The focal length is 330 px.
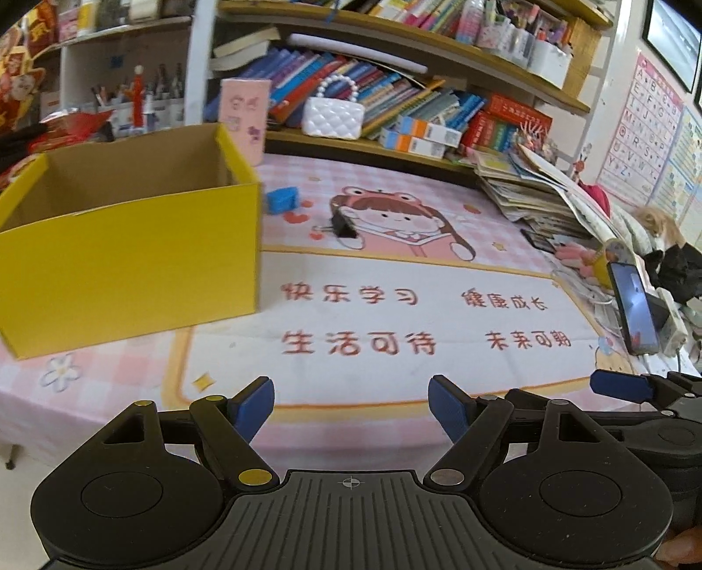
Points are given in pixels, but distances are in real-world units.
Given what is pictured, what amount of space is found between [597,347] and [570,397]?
13.1 centimetres

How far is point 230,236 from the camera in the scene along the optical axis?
0.685 feet

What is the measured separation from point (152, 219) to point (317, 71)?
1.979ft

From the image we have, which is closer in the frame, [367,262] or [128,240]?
[128,240]

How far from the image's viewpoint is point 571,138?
2.232 ft

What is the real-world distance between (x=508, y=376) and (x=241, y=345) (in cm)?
23.6

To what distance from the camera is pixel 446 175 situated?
72.0cm

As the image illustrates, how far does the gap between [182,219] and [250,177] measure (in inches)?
2.20

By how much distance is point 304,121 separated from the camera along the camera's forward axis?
59.6cm

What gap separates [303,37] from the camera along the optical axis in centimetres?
48.9

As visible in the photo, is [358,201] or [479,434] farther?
[358,201]

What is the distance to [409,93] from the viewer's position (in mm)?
629

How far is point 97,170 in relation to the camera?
10.70 inches

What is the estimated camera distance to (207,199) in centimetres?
18.2

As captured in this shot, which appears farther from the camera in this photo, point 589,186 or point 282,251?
point 589,186

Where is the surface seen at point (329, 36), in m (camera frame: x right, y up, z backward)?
(-0.052, 0.575, -0.535)

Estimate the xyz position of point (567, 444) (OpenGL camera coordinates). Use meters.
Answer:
(0.053, -0.035, -0.063)

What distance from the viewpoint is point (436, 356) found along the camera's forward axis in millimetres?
277

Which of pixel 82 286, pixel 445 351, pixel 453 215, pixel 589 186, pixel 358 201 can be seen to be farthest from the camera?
pixel 589 186

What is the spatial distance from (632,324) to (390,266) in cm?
38.7

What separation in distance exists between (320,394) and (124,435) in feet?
0.534

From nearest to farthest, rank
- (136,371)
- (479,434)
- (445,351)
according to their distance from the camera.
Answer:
(479,434), (136,371), (445,351)

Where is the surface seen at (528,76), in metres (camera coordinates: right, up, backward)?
(0.397, 0.513, -0.536)
